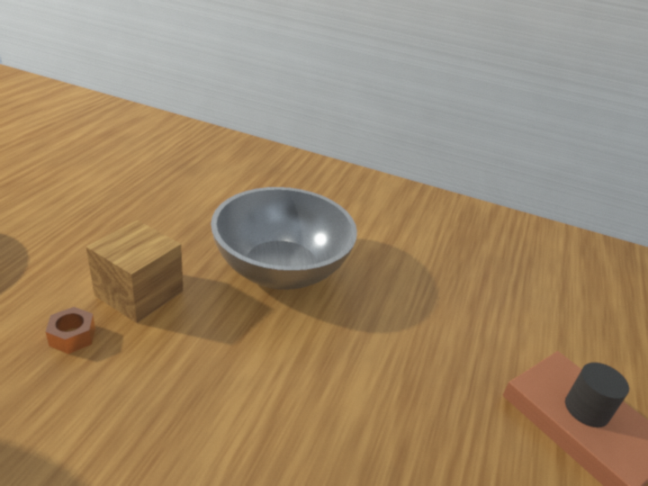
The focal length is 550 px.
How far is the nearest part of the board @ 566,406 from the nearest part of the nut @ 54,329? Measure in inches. 7.9
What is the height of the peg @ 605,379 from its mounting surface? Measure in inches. 0.8
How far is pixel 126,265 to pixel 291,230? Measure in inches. 4.4
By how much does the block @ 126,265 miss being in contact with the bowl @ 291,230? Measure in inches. 0.7
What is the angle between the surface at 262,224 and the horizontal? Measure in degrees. 50
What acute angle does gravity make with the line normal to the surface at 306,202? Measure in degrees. 76
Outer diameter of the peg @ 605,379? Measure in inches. 0.8
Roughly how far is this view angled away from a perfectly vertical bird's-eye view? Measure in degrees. 54
